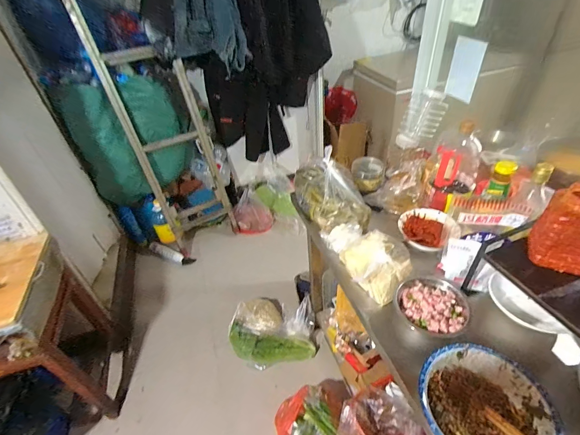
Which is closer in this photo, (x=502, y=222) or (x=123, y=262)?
(x=502, y=222)

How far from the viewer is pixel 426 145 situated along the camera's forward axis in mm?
1021

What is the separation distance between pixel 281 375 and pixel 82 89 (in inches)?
61.95

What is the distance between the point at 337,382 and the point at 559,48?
7.299 ft

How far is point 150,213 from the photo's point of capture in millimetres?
2125

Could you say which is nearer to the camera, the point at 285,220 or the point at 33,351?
the point at 33,351

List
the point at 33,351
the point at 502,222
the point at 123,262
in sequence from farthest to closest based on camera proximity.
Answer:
the point at 123,262 > the point at 33,351 > the point at 502,222

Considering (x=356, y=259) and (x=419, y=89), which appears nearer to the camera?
(x=356, y=259)

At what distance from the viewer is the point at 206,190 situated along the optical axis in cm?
210.6

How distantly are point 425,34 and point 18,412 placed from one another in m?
1.88

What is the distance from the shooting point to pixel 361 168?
1.04 meters

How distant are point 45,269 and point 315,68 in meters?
1.58

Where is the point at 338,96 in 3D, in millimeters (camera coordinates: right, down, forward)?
(358, -898, 2341)

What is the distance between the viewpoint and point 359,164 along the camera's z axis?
108.1 centimetres

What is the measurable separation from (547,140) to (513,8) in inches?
52.21

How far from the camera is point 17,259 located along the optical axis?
116.4cm

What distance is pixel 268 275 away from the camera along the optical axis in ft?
7.09

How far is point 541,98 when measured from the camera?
200.6cm

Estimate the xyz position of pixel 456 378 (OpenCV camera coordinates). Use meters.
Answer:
(0.299, 0.290, 0.570)

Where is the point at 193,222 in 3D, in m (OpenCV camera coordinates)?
(-0.622, 0.035, 2.039)

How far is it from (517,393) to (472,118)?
7.346ft

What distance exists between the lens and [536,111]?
205.6 centimetres

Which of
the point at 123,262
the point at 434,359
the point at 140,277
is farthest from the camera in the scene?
the point at 123,262
